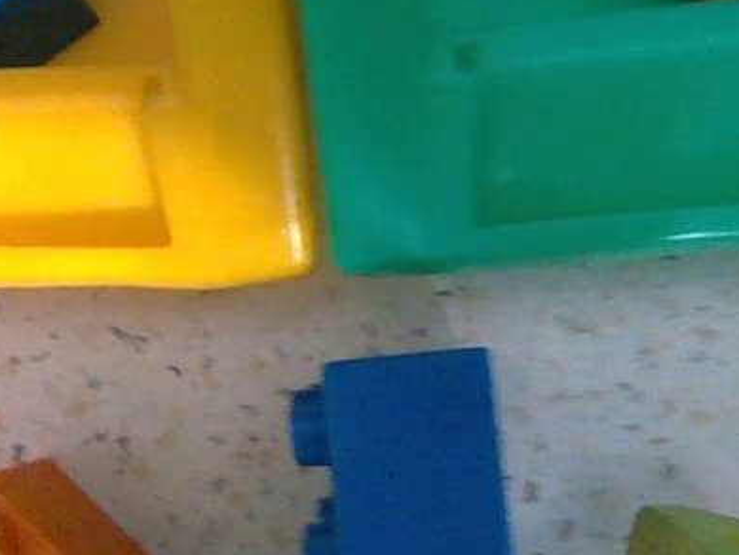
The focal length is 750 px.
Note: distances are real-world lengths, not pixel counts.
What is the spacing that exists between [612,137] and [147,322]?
0.075 metres

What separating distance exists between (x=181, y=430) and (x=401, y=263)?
0.052m

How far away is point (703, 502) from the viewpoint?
0.111 m

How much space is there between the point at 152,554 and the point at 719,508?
8.4 cm

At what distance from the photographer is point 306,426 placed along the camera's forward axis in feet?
0.285

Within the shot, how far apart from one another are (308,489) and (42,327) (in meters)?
0.050

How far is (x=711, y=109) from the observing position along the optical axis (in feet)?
0.237

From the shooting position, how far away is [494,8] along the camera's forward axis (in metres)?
0.114

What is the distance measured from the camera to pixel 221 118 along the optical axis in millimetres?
69

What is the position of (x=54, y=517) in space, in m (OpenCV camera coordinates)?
(-0.044, 0.034, 0.101)

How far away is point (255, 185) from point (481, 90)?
2.4cm

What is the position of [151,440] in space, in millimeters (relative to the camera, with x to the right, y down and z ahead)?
(-34, 26, 114)

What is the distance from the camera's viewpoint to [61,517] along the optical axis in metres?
0.102

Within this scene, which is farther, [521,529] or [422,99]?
[521,529]

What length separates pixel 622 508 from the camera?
0.111 meters

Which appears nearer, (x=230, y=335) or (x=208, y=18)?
(x=208, y=18)

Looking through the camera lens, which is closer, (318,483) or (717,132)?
(717,132)

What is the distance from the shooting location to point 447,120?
0.070 metres

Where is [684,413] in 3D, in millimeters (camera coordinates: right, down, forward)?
(45, 20, 112)

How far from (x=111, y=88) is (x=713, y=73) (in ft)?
0.185

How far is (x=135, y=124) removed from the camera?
0.237 feet
